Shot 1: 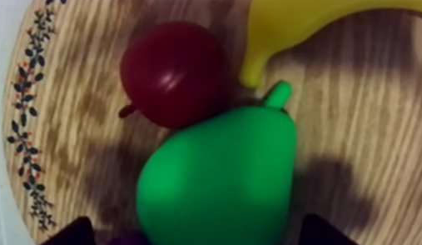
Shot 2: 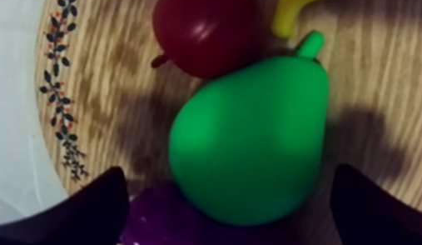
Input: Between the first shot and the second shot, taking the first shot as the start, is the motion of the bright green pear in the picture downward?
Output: no
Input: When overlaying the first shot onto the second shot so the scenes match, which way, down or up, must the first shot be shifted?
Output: up
